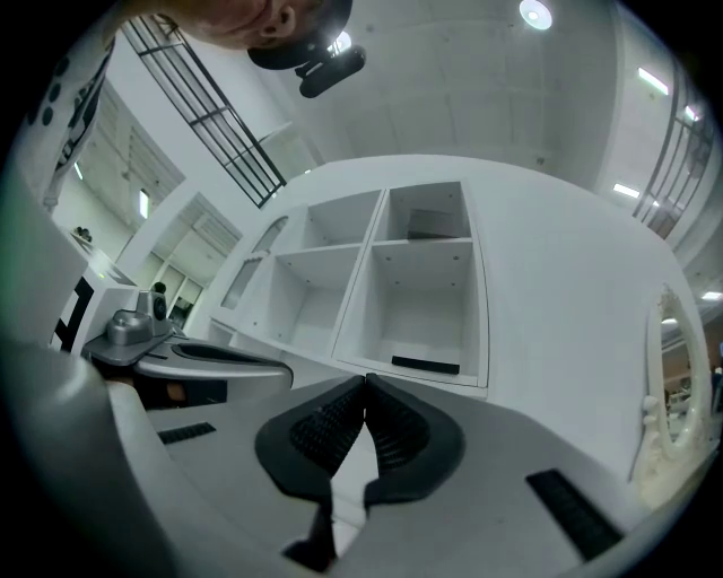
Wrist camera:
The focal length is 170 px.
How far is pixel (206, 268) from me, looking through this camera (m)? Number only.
2.616
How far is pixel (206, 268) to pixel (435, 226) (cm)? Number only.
395.5
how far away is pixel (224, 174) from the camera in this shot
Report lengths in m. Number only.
1.511
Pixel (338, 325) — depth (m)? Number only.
0.383
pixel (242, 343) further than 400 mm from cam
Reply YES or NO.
YES
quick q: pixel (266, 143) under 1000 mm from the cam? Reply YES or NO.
NO
